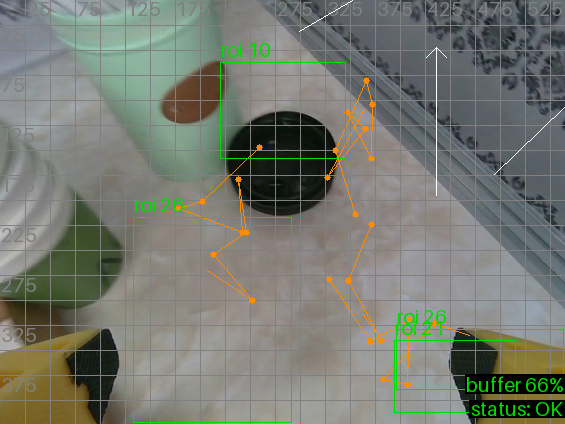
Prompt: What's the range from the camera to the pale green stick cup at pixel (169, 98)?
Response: ~239mm

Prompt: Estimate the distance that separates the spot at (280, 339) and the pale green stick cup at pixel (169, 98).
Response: ~187mm

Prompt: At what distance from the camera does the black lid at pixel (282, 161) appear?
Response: ~296mm

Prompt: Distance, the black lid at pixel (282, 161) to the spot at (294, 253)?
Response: ~79mm

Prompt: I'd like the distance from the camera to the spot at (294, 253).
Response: ~279mm

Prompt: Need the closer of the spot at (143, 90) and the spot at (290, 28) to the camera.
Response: the spot at (143, 90)

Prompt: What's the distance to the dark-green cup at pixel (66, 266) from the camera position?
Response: ~214mm

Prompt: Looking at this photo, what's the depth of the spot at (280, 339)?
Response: ~248mm

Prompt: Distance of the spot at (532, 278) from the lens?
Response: ~254mm

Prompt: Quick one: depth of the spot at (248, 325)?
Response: ~255mm

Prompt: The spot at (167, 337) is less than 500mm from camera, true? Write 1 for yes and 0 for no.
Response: 1

